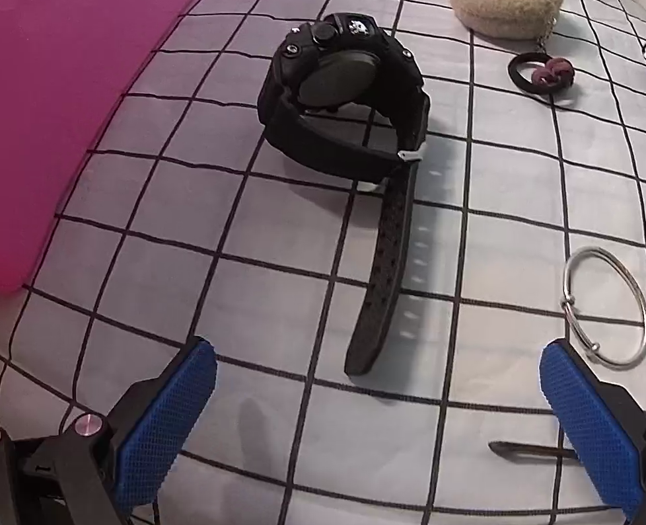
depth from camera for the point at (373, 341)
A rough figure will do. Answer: 5 inches
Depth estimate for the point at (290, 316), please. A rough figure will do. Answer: 6 inches
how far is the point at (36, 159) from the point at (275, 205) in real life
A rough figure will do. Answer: 5 inches
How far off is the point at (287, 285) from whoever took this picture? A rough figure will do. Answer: 6 inches
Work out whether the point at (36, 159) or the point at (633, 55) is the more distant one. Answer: The point at (633, 55)
